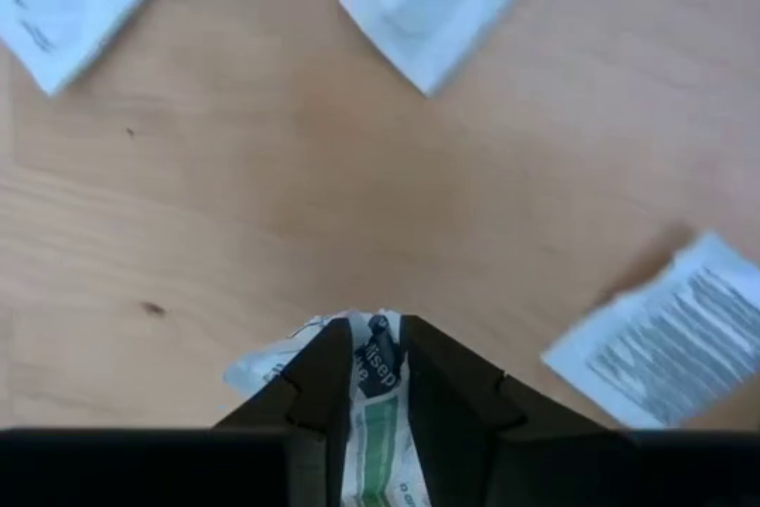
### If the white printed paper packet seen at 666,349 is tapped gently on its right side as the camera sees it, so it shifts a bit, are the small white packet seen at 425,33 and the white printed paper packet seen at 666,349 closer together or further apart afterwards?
closer together

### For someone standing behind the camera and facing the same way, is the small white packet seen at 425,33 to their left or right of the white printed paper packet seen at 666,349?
left

